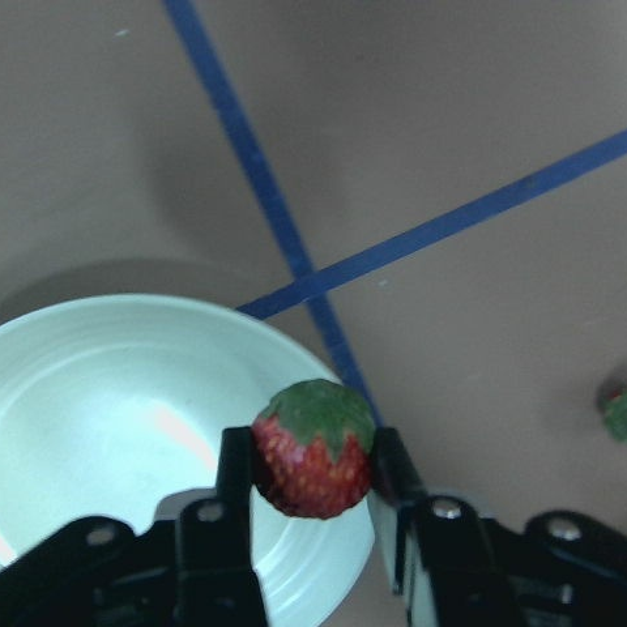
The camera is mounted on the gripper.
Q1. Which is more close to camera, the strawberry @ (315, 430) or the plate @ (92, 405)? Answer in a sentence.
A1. The strawberry is closest.

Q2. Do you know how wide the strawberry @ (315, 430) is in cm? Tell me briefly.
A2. roughly 2.6 cm

